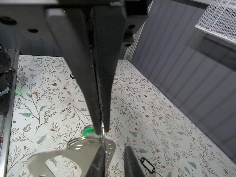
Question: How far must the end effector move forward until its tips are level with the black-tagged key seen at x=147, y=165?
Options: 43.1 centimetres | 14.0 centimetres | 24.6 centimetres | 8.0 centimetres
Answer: 14.0 centimetres

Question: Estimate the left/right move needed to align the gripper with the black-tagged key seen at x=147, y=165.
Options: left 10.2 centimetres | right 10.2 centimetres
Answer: right 10.2 centimetres

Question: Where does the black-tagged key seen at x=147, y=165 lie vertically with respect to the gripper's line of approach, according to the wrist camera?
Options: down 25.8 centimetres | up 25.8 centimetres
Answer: down 25.8 centimetres

